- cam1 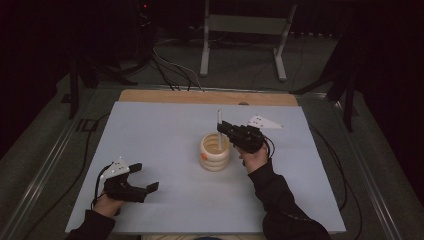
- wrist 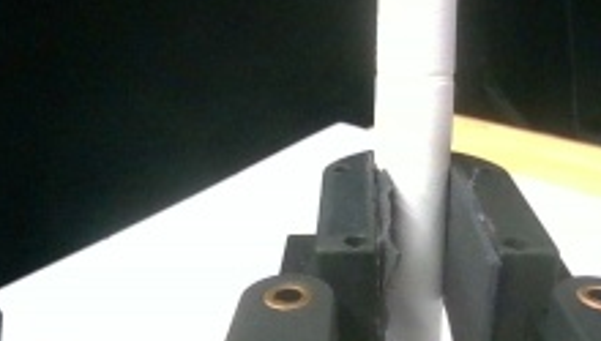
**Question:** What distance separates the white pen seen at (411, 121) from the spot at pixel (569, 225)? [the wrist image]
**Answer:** 0.315 metres.

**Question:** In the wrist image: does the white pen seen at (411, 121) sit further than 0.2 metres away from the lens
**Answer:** No.

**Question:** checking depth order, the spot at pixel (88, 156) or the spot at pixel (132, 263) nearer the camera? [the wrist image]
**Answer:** The spot at pixel (132, 263).

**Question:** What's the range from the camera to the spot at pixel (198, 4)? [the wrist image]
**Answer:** 1.067 metres.

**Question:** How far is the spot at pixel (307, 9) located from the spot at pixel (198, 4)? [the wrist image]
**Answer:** 0.222 metres.

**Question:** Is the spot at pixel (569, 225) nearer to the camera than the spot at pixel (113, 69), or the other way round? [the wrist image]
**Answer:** The spot at pixel (569, 225).

